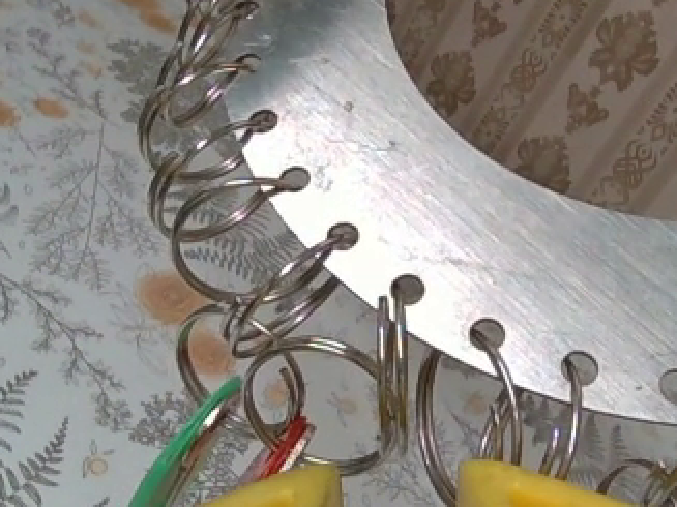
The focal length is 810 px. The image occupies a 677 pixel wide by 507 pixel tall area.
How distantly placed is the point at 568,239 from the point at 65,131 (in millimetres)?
482

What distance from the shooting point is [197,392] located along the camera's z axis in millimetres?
407

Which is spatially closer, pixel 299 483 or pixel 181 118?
pixel 299 483

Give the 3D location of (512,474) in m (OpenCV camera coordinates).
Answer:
(0.018, 0.023, 0.084)

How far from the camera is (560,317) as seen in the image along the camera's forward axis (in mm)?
96

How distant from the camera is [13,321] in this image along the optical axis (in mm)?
402

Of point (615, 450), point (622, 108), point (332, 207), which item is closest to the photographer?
point (332, 207)

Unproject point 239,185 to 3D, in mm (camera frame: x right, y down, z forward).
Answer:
(-13, -9, 111)

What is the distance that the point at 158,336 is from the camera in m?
0.435

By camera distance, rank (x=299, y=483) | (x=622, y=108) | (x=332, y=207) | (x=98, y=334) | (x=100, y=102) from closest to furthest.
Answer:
(x=299, y=483) → (x=332, y=207) → (x=98, y=334) → (x=100, y=102) → (x=622, y=108)

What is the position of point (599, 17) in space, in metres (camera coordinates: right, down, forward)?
(0.233, -0.211, 0.696)

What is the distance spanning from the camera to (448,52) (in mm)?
827

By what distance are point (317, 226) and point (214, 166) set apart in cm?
1.9

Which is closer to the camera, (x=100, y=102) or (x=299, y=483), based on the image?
(x=299, y=483)

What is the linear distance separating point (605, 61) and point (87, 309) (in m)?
0.497

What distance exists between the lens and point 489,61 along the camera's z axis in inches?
31.09

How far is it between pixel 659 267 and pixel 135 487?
0.313 m

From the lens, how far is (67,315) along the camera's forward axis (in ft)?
1.376

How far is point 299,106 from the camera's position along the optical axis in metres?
0.114

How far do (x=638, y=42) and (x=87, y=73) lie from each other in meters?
0.452

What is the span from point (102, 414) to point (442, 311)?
31.8 cm

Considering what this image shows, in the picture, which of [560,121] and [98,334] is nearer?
[98,334]

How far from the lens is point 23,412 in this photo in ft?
1.211
